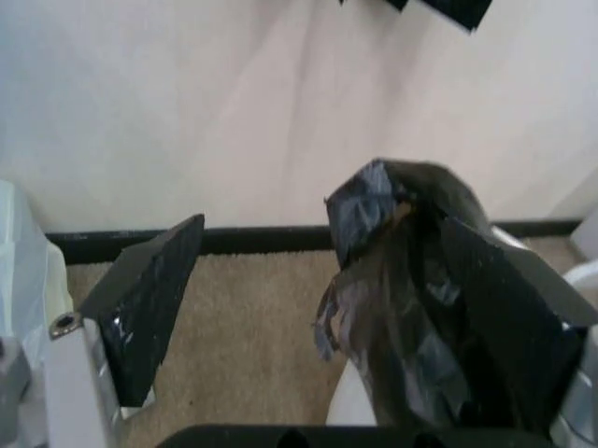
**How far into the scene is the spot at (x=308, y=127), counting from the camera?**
about 0.498 m

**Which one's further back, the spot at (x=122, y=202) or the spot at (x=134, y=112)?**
the spot at (x=122, y=202)

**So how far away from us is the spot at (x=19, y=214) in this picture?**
about 0.386 m

